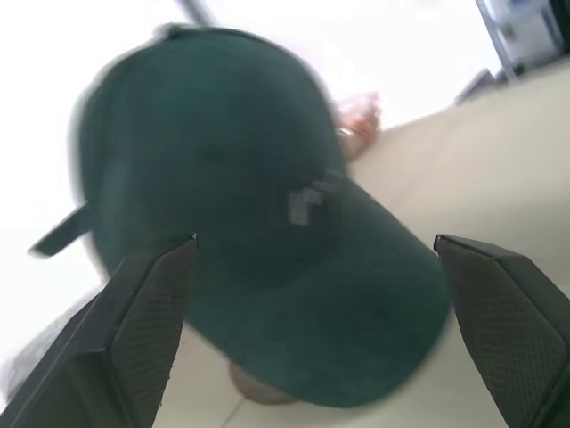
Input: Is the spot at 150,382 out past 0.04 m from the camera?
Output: yep
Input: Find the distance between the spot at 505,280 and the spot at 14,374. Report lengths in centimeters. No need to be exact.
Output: approx. 58 cm
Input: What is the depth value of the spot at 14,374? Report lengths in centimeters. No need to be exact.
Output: approx. 45 cm
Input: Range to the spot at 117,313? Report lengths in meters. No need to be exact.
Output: approx. 0.06 m
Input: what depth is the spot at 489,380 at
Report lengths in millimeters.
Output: approx. 78 mm
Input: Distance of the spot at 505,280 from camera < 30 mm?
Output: nope
